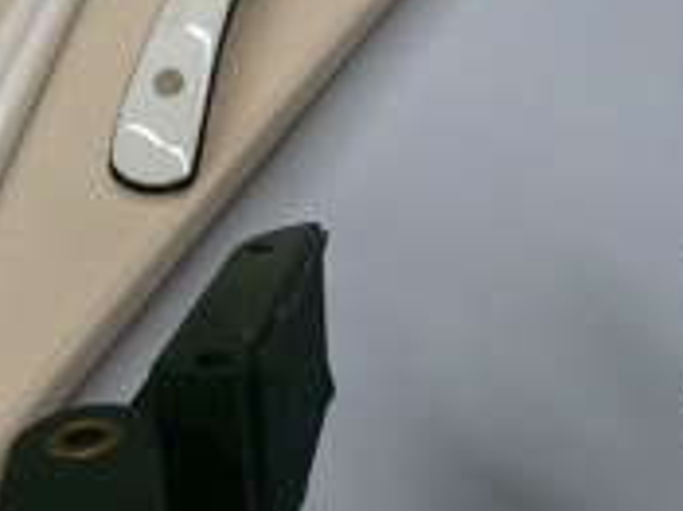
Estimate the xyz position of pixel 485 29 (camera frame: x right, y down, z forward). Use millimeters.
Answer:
(32, -50, 184)

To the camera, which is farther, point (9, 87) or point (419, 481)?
point (9, 87)

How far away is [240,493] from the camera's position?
0.074 metres

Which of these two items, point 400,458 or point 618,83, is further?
point 618,83

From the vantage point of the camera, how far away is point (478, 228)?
159 mm

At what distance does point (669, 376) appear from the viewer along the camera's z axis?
0.462 ft

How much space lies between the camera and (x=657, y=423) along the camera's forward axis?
137 mm

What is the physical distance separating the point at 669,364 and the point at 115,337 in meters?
0.096

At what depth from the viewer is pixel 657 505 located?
130 mm

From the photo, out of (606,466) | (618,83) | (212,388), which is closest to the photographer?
(212,388)

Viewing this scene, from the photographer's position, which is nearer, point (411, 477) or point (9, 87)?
point (411, 477)

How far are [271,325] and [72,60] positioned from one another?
12.5 cm

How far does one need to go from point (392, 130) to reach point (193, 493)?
0.358 feet

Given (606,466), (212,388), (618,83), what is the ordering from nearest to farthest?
(212,388), (606,466), (618,83)

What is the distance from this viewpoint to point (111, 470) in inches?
2.66

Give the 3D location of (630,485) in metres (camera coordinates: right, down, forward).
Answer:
(0.047, 0.037, 0.132)

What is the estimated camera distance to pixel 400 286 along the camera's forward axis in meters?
0.154

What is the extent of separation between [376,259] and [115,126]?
0.184 feet

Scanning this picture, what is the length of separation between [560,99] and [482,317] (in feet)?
0.175

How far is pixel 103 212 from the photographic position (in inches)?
6.54

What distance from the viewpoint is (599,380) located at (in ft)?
0.464

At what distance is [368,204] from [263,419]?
0.303 feet

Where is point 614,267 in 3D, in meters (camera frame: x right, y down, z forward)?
(0.051, 0.002, 0.152)
